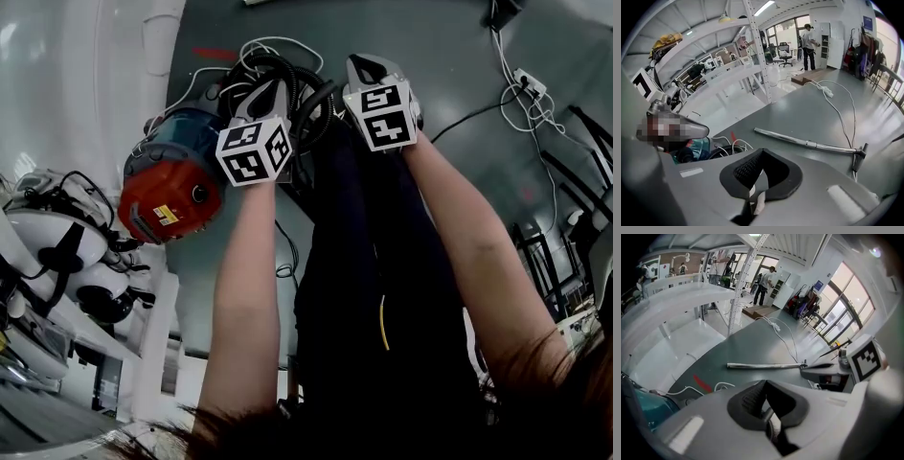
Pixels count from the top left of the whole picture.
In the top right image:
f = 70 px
How far into the scene is point (x=790, y=119), counting from the camera, in metres? Leave out the unit.
=> 0.542
How far into the scene is the wand at (x=799, y=141), counting from the camera, in metres? Leave out the unit.
=> 0.398
How far into the scene is point (x=766, y=143), counting from the camera, in metres? Leave out the unit.
=> 0.452
How far into the scene is point (x=718, y=116), counting from the camera, in metres? Leave out the unit.
=> 0.967
How far into the scene is point (x=802, y=146), counting from the camera, in metres? Leave out the unit.
=> 0.383
How far into the scene is point (x=761, y=101), counting from the camera, in metres? Leave out the unit.
=> 0.965
